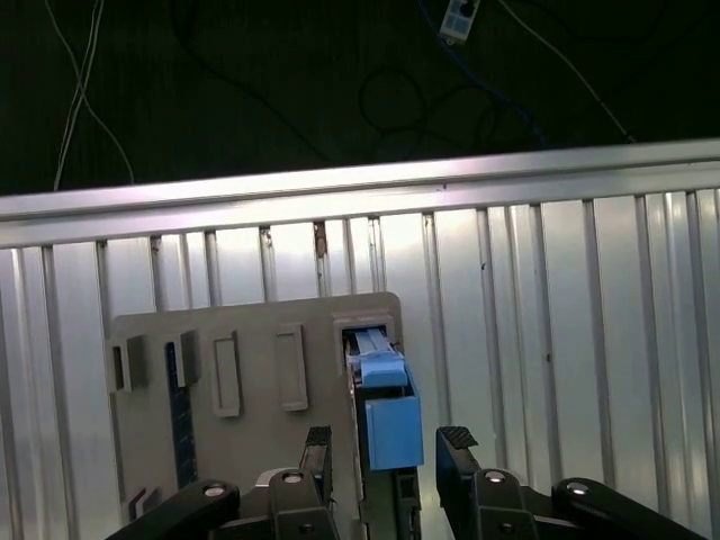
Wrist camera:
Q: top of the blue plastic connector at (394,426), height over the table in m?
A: Its top is 0.163 metres up.
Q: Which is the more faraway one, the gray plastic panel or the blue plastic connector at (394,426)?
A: The gray plastic panel is further away.
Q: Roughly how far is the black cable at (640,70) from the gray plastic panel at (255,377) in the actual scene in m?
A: Estimated: 1.334 metres.
